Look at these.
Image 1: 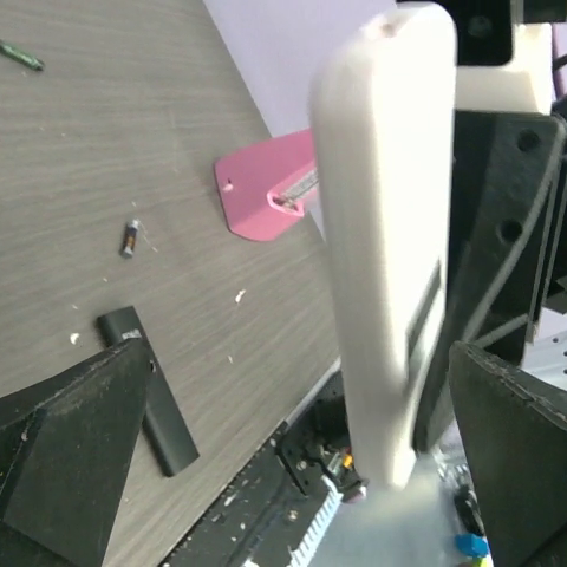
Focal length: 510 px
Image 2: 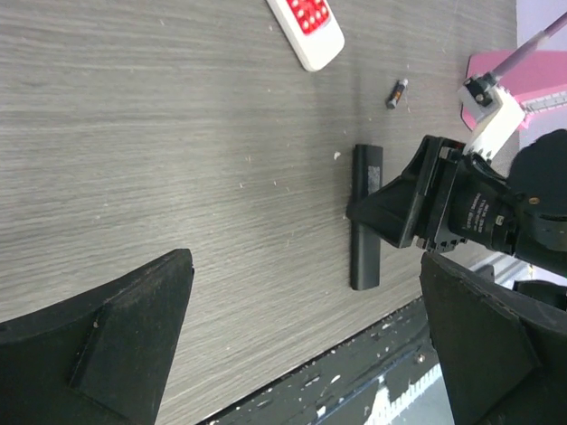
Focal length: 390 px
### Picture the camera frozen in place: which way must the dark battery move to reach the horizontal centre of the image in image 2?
Left

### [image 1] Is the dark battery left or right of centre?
Left

